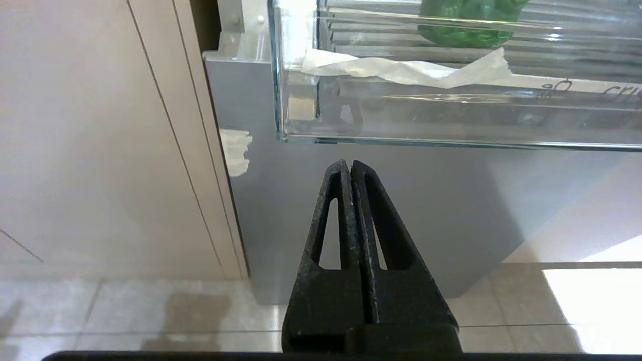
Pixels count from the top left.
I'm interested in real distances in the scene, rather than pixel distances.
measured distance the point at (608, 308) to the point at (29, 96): 1369 mm
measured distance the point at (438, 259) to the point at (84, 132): 663 mm
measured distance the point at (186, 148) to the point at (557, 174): 563 mm
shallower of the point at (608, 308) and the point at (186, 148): the point at (186, 148)
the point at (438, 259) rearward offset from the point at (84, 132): 222 mm
